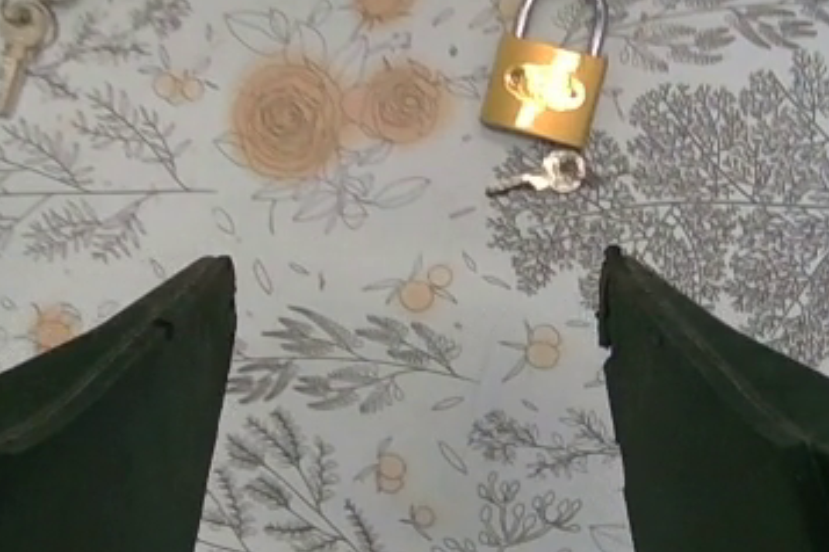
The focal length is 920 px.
If you trim the photo inward from its left edge, which gets cut off first, the key seen at (29, 22) or the brass padlock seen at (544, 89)?
Answer:
the key
In a horizontally flipped copy of this photo, which side of the brass padlock would the key seen at (29, 22) be on: left or right?
Answer:
right
